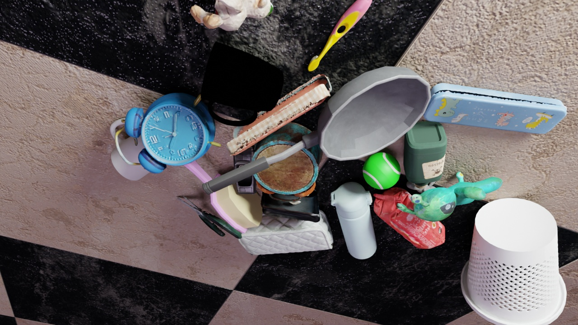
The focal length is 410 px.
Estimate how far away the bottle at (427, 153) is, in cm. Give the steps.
Endpoints: (426, 120), (420, 186)
Actual size: about 11.2 cm
Size in the image = sqrt((426 - 420)^2 + (186 - 120)^2) = 66 px
Distance from the camera = focal length * actual size / size in the image = 410 * 11.2 / 66 = 69.6 cm
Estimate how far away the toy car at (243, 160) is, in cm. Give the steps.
Endpoints: (248, 148), (251, 194)
Actual size: about 8.4 cm
Size in the image = sqrt((251 - 248)^2 + (194 - 148)^2) = 46 px
Distance from the camera = focal length * actual size / size in the image = 410 * 8.4 / 46 = 74.9 cm
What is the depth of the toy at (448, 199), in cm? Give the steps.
Endpoints: (396, 206), (502, 181)
Actual size: about 19.3 cm
Size in the image = sqrt((502 - 396)^2 + (206 - 181)^2) = 109 px
Distance from the camera = focal length * actual size / size in the image = 410 * 19.3 / 109 = 72.6 cm
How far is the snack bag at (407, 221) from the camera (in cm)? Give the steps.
Endpoints: (376, 194), (434, 247)
Actual size: about 15.7 cm
Size in the image = sqrt((434 - 376)^2 + (247 - 194)^2) = 79 px
Distance from the camera = focal length * actual size / size in the image = 410 * 15.7 / 79 = 81.5 cm
